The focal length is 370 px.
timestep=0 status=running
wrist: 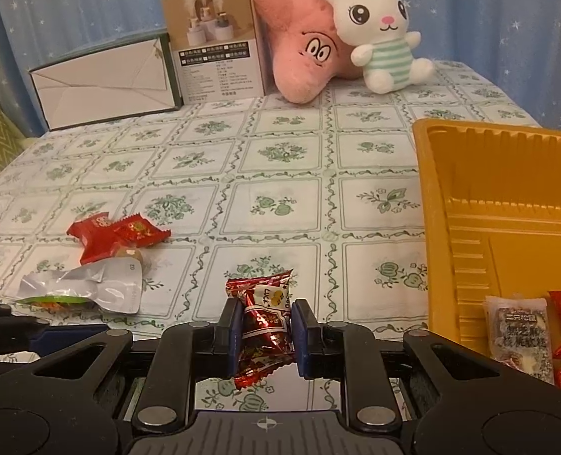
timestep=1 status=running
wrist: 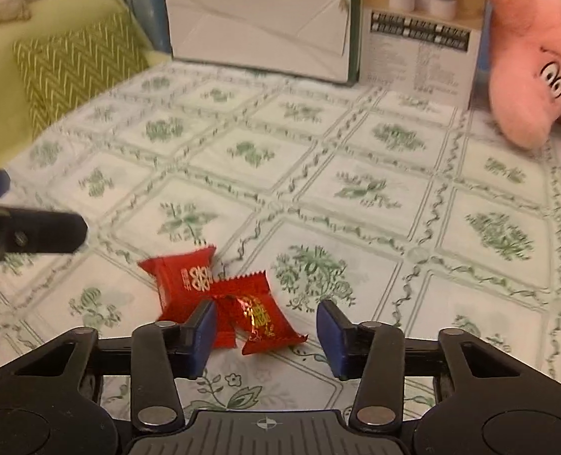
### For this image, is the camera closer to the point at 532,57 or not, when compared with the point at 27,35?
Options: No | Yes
Yes

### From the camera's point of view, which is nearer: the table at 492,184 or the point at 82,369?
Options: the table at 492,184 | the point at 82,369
the point at 82,369

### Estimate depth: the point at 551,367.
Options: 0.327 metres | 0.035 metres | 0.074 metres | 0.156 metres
0.156 metres

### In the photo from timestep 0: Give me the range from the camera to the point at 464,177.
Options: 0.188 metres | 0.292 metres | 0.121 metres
0.292 metres

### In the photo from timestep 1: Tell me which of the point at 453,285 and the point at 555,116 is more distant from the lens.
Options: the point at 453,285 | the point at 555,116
the point at 555,116

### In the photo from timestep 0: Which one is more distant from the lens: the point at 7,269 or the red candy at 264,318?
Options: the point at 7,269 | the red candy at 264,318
the point at 7,269

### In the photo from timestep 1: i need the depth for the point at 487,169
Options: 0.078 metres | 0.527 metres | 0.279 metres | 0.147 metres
0.279 metres

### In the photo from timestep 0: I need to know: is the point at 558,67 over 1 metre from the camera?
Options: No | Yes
No

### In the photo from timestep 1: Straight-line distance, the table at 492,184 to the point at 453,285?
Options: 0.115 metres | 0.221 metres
0.115 metres

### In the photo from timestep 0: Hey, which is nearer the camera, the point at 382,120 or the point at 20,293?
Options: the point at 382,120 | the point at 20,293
the point at 20,293

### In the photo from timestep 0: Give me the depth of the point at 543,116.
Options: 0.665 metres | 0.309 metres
0.665 metres

